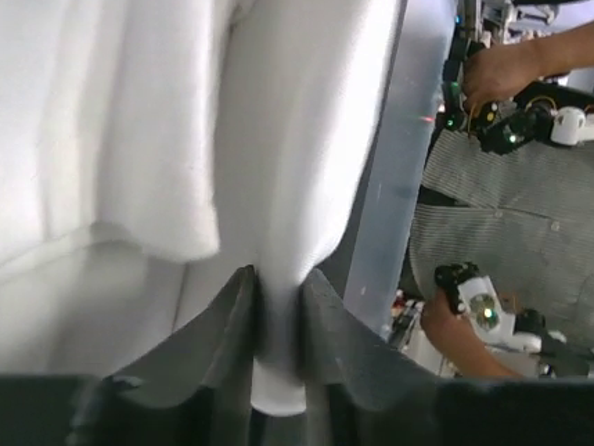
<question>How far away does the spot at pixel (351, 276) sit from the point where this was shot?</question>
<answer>Around 46.5 cm.</answer>
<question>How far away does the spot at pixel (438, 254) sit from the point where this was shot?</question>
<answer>Around 103.5 cm.</answer>
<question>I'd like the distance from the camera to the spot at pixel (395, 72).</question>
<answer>Around 45.6 cm.</answer>
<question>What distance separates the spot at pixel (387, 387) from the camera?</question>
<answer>Around 7.3 cm.</answer>
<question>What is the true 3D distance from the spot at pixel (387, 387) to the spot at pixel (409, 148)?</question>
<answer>Around 58.1 cm.</answer>
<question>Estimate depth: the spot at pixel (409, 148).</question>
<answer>Around 63.3 cm.</answer>
